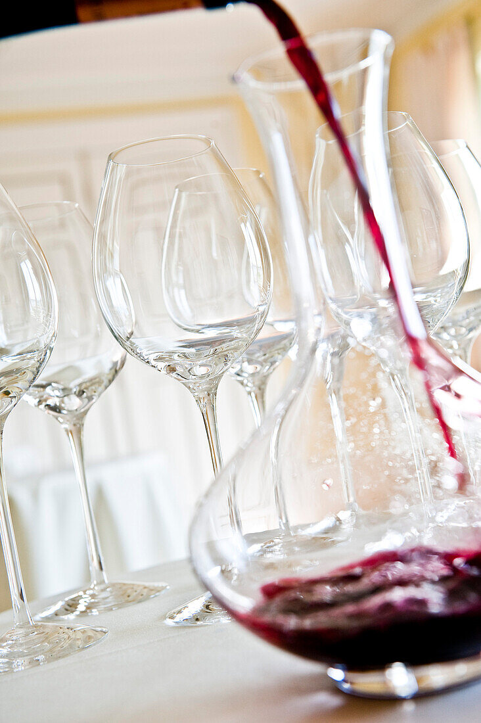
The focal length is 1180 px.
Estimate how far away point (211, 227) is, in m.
0.570
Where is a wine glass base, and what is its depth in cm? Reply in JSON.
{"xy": [102, 599], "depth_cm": 65.2}
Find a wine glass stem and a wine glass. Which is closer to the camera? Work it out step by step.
Wine glass stem: pixel (85, 503), depth ≈ 66.7 cm
Wine glass: pixel (180, 276), depth ≈ 57.1 cm
Compare the depths: 57.1 < 66.7
Closer: wine glass
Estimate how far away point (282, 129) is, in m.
0.462
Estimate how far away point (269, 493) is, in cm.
46.0
